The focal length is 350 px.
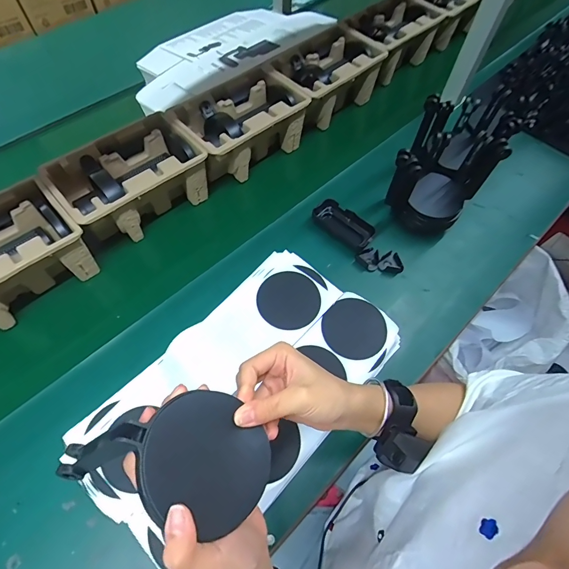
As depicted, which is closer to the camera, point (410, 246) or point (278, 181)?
point (410, 246)

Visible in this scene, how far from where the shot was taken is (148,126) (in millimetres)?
622

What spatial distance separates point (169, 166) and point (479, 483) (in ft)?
1.803

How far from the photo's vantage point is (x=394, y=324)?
535 millimetres

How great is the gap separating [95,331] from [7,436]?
0.204m

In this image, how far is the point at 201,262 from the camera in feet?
2.268

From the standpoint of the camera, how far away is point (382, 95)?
0.865 metres

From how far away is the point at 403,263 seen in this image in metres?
0.589

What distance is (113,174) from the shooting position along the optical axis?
581 mm

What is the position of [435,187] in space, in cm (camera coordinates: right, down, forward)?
(25.6, -16.5, 60.2)

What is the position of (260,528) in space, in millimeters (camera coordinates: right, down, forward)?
(-19, 194, 282)

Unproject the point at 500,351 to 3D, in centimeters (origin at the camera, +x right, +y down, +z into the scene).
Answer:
(55.4, 17.2, 91.0)

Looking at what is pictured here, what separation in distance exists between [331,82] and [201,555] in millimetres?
757

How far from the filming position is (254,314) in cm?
51.0

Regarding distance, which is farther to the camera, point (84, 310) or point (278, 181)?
point (278, 181)

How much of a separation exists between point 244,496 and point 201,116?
601 millimetres

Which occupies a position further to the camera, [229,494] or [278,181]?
[278,181]

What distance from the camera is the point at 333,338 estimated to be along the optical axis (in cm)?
51.3

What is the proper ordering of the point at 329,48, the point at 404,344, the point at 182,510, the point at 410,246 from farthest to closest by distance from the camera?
the point at 329,48 > the point at 410,246 > the point at 404,344 > the point at 182,510

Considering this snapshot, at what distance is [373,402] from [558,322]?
0.724m

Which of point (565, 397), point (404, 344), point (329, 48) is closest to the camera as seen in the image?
point (565, 397)

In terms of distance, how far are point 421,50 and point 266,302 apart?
30.18 inches

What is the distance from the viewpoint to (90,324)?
61.7 cm
